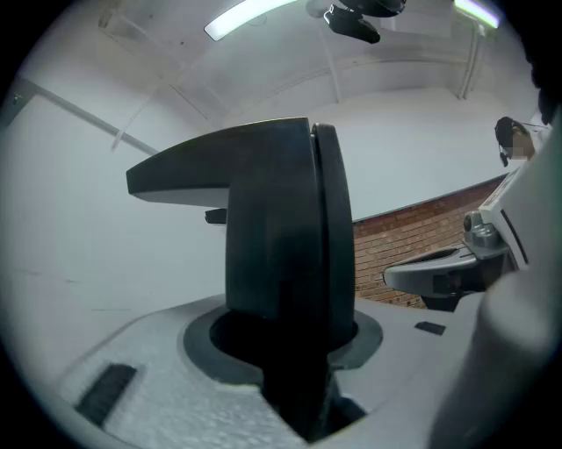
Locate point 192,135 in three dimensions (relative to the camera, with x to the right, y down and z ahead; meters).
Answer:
(-1.024, -1.015, 1.206)

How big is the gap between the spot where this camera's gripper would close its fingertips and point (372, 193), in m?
1.285

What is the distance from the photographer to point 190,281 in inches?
36.60

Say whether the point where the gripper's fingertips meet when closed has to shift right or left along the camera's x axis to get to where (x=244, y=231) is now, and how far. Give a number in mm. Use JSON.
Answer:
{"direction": "left", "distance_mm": 25}

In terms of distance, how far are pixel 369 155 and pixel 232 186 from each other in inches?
60.01

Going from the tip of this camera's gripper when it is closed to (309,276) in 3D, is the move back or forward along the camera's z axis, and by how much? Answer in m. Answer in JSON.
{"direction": "back", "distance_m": 0.055}

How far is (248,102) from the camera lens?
142.2 centimetres

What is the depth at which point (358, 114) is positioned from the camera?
1.211m

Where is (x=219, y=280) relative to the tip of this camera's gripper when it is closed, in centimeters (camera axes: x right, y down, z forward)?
(-63.2, 53.3, 109.4)

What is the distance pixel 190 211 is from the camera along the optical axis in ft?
3.692

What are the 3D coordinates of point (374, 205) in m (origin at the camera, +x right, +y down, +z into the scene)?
(0.832, -0.149, 1.028)

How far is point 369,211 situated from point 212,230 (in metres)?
1.546

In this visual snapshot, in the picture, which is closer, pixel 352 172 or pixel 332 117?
pixel 352 172

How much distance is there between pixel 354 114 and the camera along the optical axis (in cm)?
123.9

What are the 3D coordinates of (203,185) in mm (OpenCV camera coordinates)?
(-44, -21, 68)

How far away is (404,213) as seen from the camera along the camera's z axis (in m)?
0.915

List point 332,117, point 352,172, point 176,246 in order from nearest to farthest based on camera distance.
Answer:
1. point 176,246
2. point 352,172
3. point 332,117

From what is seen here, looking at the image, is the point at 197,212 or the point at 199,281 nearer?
the point at 199,281

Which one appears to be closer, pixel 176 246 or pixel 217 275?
pixel 176 246

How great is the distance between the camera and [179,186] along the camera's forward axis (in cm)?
7.0

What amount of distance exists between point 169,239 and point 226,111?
1878 mm

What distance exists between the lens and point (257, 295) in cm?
5.6

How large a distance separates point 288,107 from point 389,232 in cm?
190.7

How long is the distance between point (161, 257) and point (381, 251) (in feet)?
5.854

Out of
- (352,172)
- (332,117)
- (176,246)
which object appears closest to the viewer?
(176,246)

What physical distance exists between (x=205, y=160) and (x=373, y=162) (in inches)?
58.39

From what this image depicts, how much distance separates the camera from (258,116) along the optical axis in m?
1.558
